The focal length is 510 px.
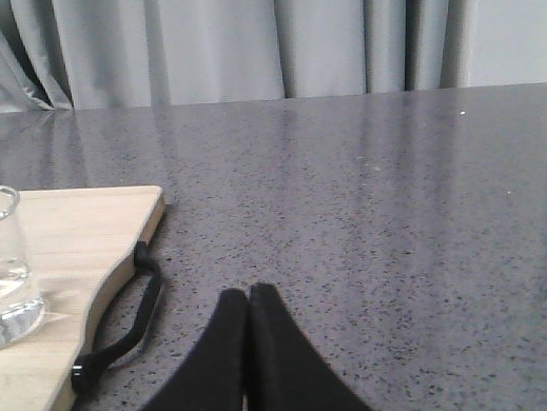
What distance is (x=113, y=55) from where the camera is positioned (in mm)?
692

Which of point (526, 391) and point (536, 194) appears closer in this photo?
point (526, 391)

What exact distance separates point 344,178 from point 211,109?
29.2 cm

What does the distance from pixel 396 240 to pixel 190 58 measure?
1.520 feet

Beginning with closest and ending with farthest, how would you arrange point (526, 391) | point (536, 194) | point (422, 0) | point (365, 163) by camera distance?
point (526, 391), point (536, 194), point (365, 163), point (422, 0)

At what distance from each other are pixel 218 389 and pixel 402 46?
0.679 metres

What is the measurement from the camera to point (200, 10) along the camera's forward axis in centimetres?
65.8

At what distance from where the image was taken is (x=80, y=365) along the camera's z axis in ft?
0.730

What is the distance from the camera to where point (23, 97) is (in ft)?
2.289

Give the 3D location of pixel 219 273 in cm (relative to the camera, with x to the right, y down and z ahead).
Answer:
(-3.2, 4.1, 31.0)

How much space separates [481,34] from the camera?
0.673 meters

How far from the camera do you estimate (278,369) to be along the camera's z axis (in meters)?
0.082

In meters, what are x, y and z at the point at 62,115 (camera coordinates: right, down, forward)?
(-0.283, -0.121, 0.681)

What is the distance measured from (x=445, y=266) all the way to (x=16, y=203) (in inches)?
9.08

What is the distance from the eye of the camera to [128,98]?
716mm

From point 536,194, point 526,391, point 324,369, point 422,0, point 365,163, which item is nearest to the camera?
point 324,369

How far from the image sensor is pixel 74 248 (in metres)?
0.309

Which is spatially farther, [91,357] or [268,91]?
[268,91]

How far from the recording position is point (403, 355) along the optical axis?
0.790ft

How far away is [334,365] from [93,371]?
107mm

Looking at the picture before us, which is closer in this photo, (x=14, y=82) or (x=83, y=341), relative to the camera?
(x=83, y=341)

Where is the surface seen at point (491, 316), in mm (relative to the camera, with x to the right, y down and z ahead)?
(107, 55, 263)

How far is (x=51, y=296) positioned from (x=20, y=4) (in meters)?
0.515
